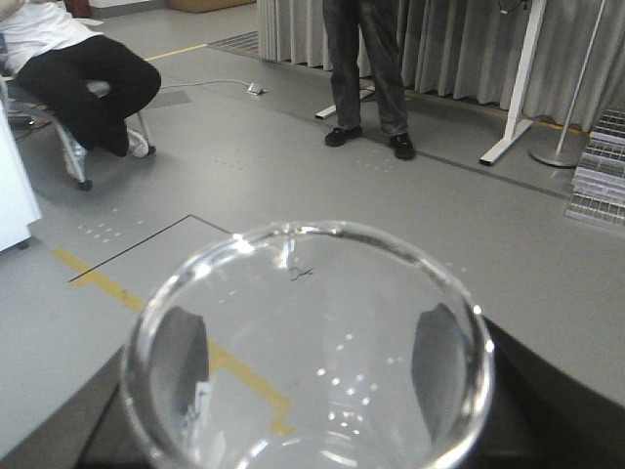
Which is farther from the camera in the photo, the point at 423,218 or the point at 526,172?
the point at 526,172

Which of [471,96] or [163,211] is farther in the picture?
[471,96]

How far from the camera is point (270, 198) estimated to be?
7.098ft

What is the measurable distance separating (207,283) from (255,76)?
374.0 cm

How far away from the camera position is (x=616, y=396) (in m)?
1.304

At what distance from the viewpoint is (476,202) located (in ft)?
7.031

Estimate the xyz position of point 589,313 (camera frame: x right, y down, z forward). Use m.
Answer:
(0.896, 0.306, 1.570)

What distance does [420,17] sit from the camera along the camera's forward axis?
3064 mm

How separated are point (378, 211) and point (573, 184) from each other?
89.1 cm

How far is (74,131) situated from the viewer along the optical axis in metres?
2.021

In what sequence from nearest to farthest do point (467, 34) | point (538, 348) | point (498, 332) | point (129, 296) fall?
point (498, 332) < point (538, 348) < point (129, 296) < point (467, 34)

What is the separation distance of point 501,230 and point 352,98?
105.9 cm

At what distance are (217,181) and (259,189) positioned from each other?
22.0 cm

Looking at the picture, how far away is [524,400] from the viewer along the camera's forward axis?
0.285 ft

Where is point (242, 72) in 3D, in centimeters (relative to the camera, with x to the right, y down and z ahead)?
(-53.3, -112.5, 373.2)

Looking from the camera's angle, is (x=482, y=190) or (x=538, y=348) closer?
(x=538, y=348)

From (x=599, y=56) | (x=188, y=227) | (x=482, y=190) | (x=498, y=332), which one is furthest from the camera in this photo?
(x=599, y=56)

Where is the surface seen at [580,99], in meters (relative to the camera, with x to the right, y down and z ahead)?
(1.505, -0.669, 2.725)

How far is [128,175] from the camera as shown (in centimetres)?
235.0

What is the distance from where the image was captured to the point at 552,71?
109.38 inches

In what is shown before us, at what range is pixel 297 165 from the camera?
244.4cm

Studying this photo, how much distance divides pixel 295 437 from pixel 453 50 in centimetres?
324.0

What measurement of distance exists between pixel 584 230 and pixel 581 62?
3.853ft
